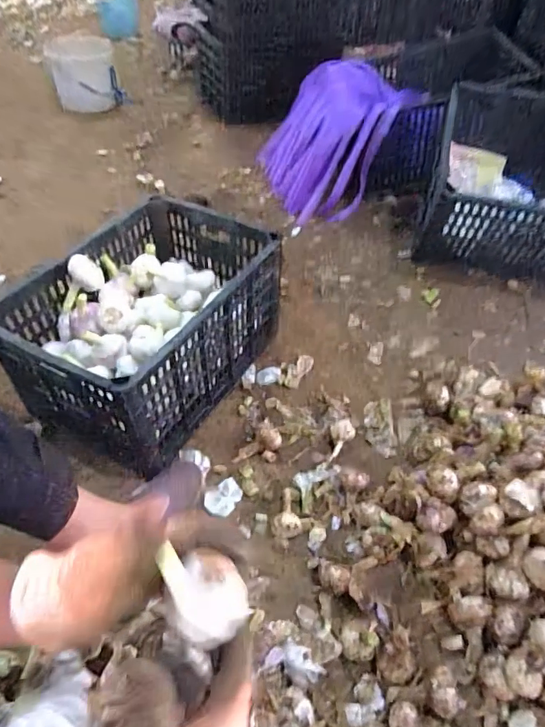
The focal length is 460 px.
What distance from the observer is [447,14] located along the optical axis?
5.378 feet

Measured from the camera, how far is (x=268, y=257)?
0.832m

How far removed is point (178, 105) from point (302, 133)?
0.786m

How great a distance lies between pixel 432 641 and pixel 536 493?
240 millimetres

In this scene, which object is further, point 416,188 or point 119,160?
point 119,160

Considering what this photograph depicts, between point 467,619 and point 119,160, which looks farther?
point 119,160

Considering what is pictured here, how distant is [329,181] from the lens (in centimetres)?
130.4

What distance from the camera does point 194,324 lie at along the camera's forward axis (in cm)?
66.7

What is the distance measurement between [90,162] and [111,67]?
1.524 ft

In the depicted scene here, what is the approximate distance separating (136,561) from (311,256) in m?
1.039

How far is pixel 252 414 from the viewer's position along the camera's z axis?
85.3 centimetres

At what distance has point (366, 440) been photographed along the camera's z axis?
2.649 feet

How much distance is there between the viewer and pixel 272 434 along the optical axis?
777 mm

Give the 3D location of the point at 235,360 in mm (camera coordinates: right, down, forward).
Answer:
(-73, 3, 883)

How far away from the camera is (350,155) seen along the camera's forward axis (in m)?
1.268

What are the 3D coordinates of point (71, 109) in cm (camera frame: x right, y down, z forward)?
(-74.9, -91.8, 180.5)

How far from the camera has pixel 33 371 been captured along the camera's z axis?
69.6 centimetres

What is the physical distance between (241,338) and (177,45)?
1806mm

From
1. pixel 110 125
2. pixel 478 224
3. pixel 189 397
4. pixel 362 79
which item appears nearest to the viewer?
pixel 189 397

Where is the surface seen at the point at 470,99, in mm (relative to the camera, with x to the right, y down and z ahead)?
(479, -625, 1212)

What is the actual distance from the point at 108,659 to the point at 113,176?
4.564 feet

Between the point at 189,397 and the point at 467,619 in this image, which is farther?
the point at 189,397

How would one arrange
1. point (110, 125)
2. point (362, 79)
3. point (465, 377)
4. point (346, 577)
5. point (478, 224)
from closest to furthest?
point (346, 577)
point (465, 377)
point (478, 224)
point (362, 79)
point (110, 125)
